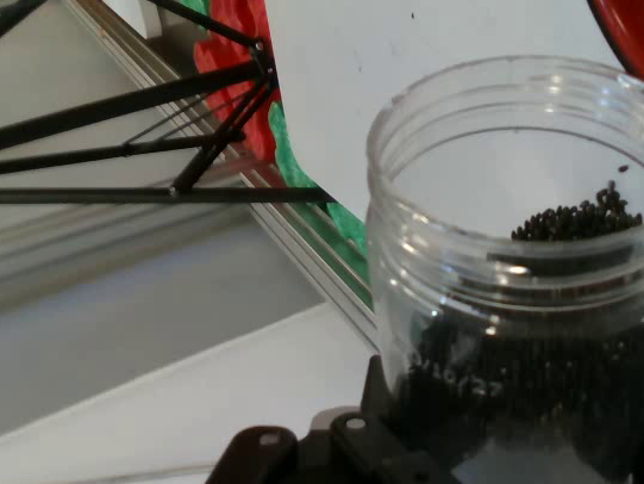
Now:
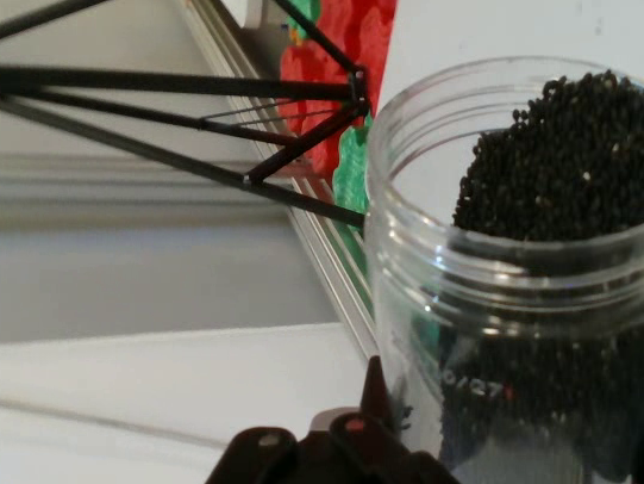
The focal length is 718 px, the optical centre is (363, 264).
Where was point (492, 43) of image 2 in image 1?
out of view
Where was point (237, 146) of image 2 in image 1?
[177, 157]
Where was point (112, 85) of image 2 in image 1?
[8, 142]
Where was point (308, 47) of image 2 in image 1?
[213, 36]
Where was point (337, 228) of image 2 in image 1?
[297, 209]
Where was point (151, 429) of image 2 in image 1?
[161, 472]
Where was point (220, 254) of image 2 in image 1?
[191, 273]
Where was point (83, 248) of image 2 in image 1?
[53, 312]
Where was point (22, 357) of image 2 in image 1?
[15, 441]
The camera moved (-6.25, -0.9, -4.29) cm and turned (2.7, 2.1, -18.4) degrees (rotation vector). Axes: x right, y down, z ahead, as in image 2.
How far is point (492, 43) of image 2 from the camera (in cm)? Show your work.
Same point in image 1: out of view, so can't triangulate
Depth ≈ 52.9 cm
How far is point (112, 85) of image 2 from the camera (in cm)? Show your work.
Same point in image 1: (8, 142)
Lens distortion: small
With the camera's turn undone = (8, 142) rotated by (-2.7, -2.1, 18.4) degrees = (31, 64)
Parallax in x = 31 − 112 = -81 px
Pixels from centre = 31 − 363 = -332 px
Depth = (focal length × move right − pixels from centre × move ahead) / parallax = (718 × (-6.25) − (-332) × (-4.29)) / (-81) = (-4487.5 − 1424.28) / (-81) = -5911.78 / (-81) = 73.0 cm
